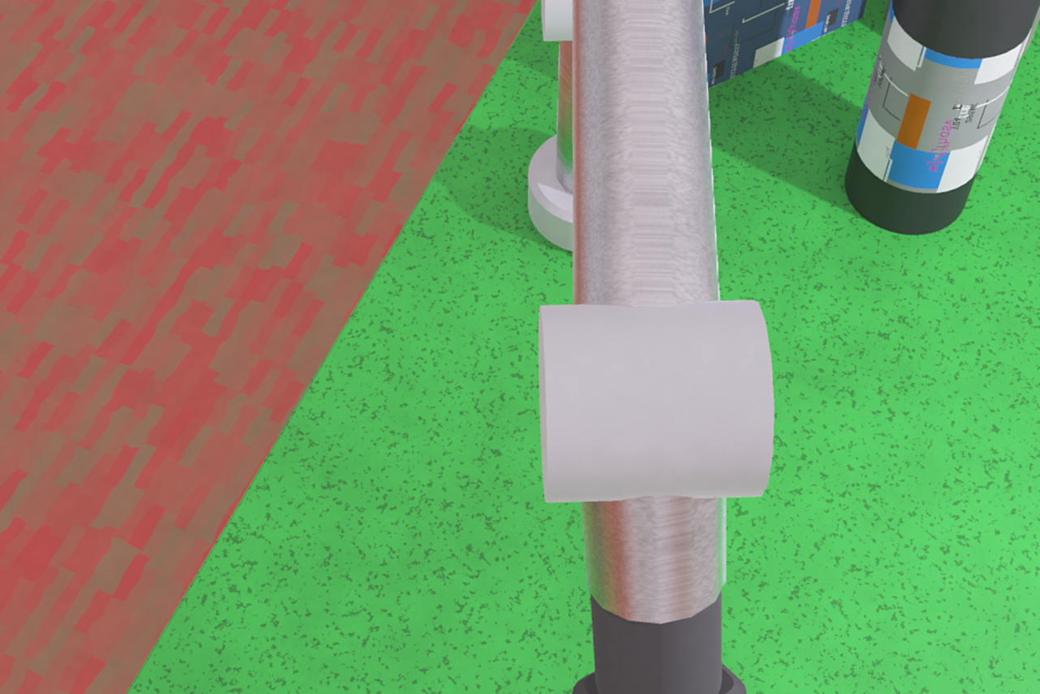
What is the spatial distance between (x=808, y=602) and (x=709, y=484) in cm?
37.7

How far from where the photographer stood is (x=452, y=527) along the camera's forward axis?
829 millimetres

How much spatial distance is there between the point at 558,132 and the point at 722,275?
0.439 ft

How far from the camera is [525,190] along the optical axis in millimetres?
962

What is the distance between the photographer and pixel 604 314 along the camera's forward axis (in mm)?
454

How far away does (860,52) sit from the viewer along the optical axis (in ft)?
3.38

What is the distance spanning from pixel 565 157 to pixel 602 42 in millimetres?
382

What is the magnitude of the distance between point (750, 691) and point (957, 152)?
333 millimetres

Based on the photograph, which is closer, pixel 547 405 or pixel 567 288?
pixel 547 405

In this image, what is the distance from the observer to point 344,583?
810 mm

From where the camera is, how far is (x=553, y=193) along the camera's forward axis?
3.002ft

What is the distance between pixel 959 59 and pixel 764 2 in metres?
0.18

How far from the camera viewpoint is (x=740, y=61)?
3.303 feet

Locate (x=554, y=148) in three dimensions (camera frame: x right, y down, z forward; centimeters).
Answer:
(2.1, -12.1, 93.5)

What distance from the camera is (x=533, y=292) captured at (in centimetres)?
91.7

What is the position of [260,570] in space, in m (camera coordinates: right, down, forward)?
(-0.138, 0.118, 0.814)

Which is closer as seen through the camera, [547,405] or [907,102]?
[547,405]

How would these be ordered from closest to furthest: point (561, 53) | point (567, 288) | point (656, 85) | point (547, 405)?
point (547, 405)
point (656, 85)
point (561, 53)
point (567, 288)

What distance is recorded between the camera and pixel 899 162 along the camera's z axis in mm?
896

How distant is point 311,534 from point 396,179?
1334 millimetres

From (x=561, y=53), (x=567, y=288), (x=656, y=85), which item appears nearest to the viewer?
(x=656, y=85)

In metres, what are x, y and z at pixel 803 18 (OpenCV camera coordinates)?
(0.186, -0.216, 1.009)
